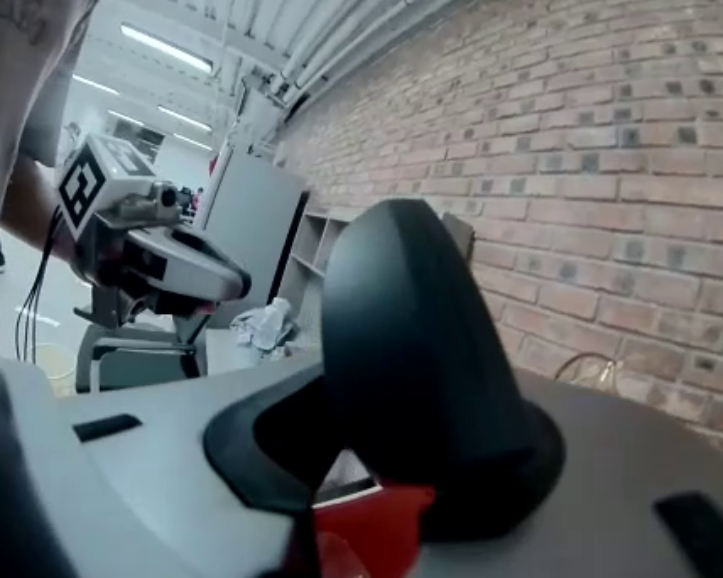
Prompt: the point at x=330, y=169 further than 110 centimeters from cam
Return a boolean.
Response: True

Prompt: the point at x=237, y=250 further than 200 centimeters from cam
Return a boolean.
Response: False

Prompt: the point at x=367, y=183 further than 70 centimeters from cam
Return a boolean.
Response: True

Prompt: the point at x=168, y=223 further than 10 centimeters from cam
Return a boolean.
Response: True

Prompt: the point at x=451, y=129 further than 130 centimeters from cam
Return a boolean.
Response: False

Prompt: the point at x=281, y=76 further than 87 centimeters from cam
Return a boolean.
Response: True

